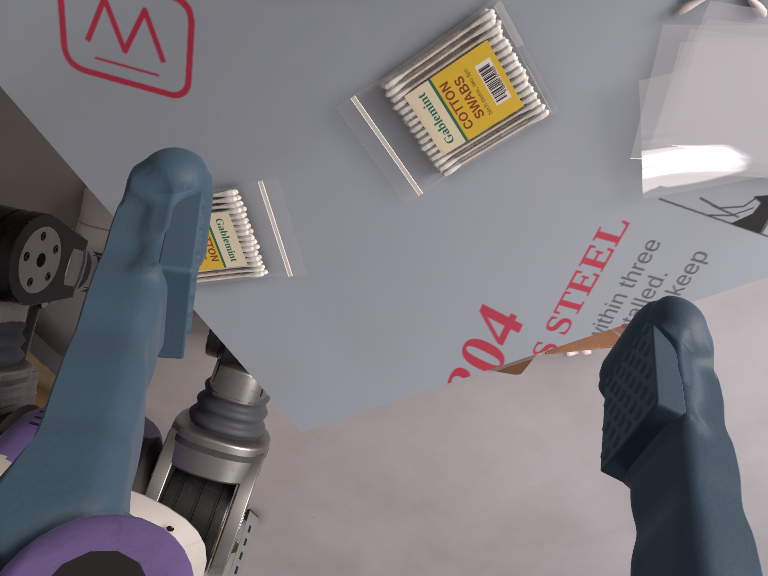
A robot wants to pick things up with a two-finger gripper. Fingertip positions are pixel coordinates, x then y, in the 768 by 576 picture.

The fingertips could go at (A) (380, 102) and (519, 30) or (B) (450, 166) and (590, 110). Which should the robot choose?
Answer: A

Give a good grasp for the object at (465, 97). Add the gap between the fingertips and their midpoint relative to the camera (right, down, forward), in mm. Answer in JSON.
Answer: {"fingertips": [[401, 137], [530, 53]], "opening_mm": 90, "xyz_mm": [48, -116, 340]}

